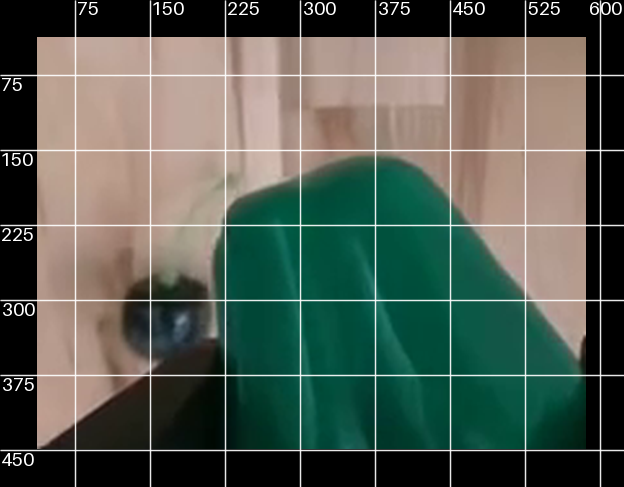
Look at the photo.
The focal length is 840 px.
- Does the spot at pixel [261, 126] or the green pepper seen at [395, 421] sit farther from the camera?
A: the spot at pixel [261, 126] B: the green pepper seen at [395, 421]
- A: the spot at pixel [261, 126]
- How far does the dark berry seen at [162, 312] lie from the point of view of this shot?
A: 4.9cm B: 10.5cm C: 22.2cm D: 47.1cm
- C: 22.2cm
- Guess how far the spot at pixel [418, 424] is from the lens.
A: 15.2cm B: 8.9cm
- B: 8.9cm
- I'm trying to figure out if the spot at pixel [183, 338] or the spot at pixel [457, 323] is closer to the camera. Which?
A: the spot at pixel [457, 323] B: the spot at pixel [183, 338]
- A: the spot at pixel [457, 323]
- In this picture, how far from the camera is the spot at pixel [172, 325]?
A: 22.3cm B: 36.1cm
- A: 22.3cm
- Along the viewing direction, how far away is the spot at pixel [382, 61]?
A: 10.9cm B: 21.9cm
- B: 21.9cm
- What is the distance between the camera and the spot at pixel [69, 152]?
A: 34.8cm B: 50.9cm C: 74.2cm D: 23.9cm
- D: 23.9cm
